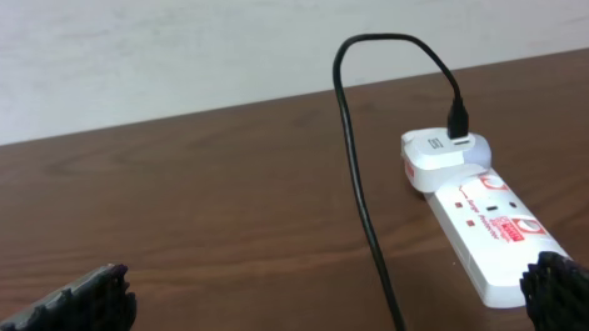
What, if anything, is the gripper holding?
Nothing at all
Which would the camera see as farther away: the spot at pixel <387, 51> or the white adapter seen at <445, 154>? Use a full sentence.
Of the spot at pixel <387, 51> and the white adapter seen at <445, 154>, the one farther from the camera is the spot at pixel <387, 51>.
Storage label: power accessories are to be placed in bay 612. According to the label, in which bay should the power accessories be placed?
The power accessories should be placed in bay 612.
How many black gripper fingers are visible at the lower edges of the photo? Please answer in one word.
Two
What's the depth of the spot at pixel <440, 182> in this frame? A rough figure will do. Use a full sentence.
Seen from the camera, the spot at pixel <440, 182> lies at a depth of 13 inches.
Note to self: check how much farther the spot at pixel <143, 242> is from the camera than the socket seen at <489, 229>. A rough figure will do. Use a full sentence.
The additional distance from the camera to the spot at pixel <143, 242>, beyond the socket seen at <489, 229>, is 4 inches.
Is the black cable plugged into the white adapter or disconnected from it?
The black cable is plugged into the white adapter.
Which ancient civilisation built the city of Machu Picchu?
Machu Picchu was built by the Inca civilisation.
